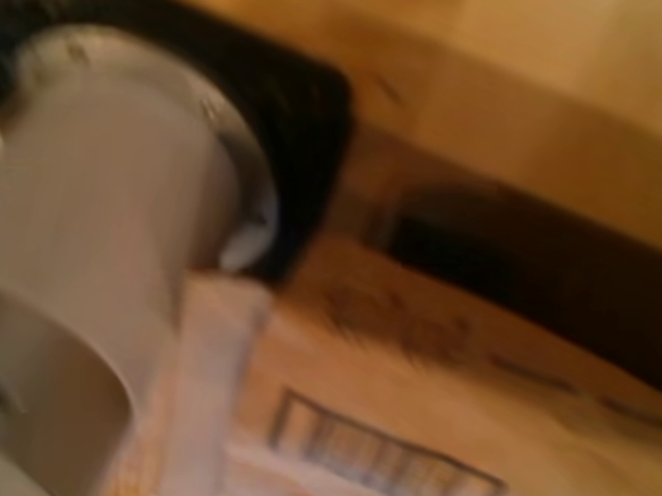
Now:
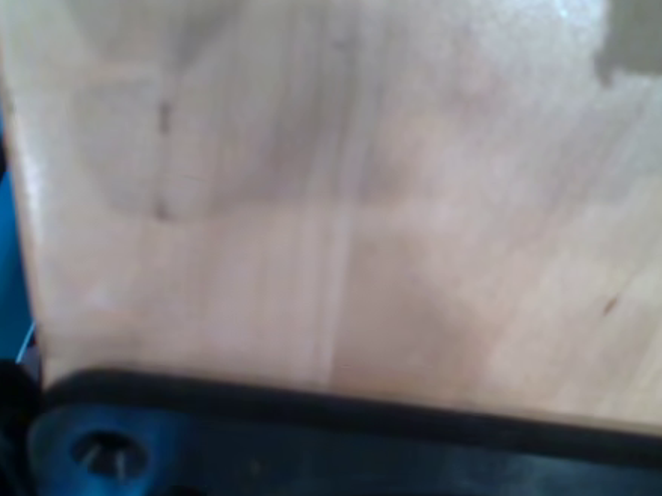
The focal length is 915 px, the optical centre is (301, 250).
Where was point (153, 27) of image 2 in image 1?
out of view
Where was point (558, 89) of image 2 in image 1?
out of view
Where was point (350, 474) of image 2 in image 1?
out of view
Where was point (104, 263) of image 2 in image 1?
out of view
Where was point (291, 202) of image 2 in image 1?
out of view
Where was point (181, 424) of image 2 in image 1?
out of view
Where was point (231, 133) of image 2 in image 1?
out of view
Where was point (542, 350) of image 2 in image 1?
out of view
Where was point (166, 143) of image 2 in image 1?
out of view
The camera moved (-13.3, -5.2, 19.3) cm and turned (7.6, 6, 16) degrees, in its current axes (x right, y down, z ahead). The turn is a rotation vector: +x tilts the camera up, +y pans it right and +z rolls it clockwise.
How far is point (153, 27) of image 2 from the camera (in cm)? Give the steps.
Same point in image 1: out of view, so can't triangulate
Depth ≈ 10.1 cm
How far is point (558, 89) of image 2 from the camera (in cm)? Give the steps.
Same point in image 1: out of view, so can't triangulate
Depth ≈ 10.3 cm
